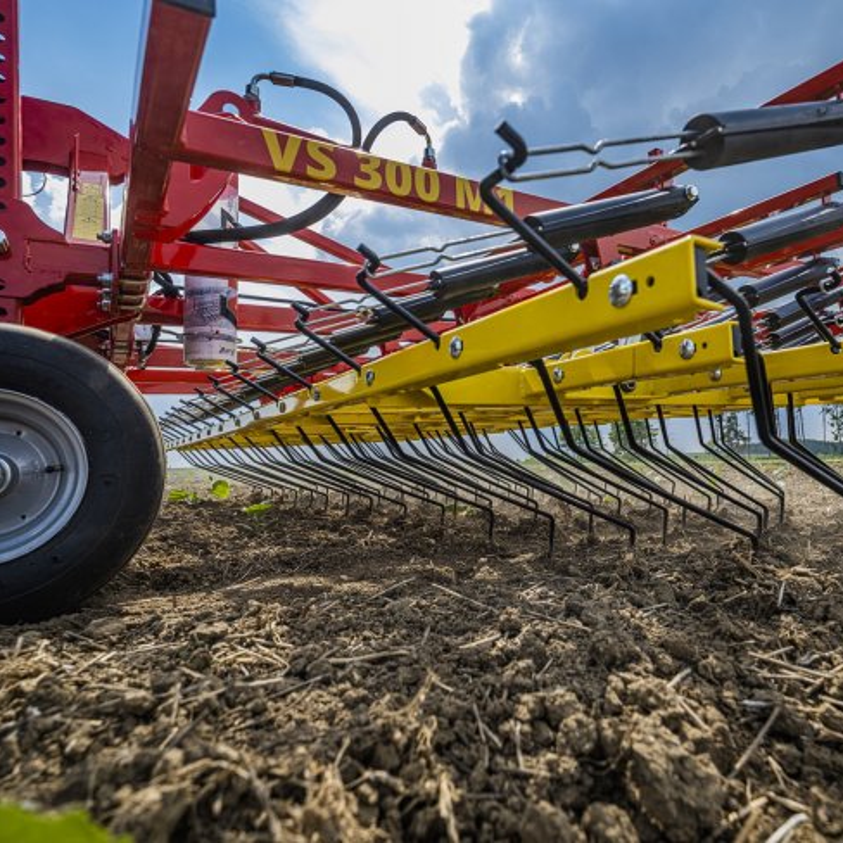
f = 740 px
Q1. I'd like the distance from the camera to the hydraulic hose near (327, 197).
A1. The image puts the hydraulic hose near (327, 197) at a depth of 4.4 feet.

